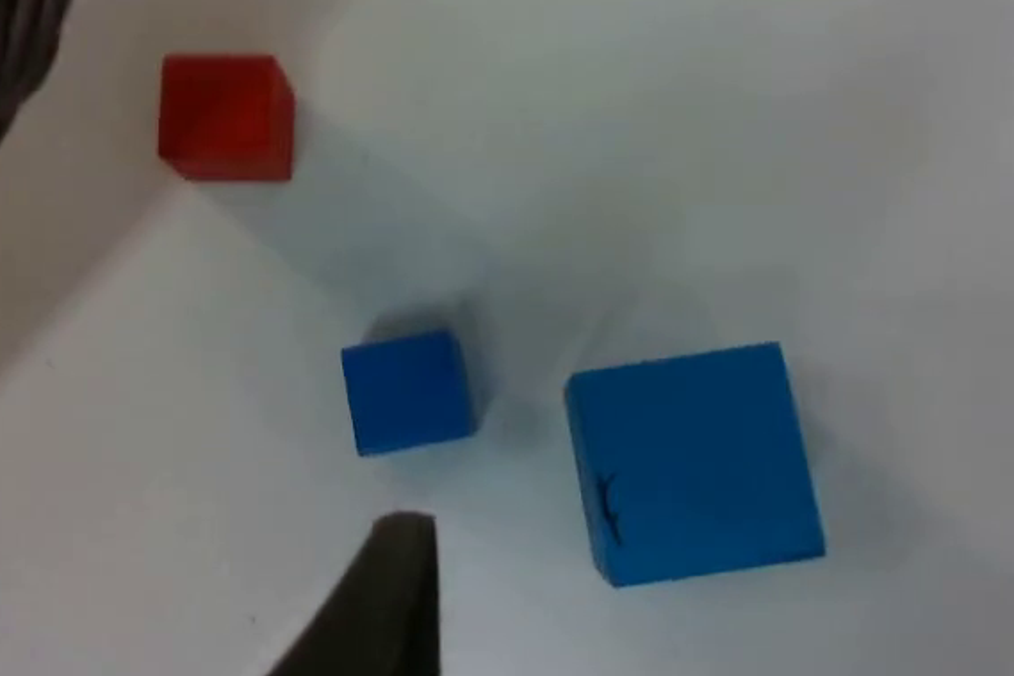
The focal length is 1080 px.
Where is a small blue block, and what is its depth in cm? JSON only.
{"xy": [408, 395], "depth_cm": 27.0}
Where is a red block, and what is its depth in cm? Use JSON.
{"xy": [227, 123], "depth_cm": 28.4}
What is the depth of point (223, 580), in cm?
28.9
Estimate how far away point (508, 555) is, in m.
0.29
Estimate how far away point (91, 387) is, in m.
0.30
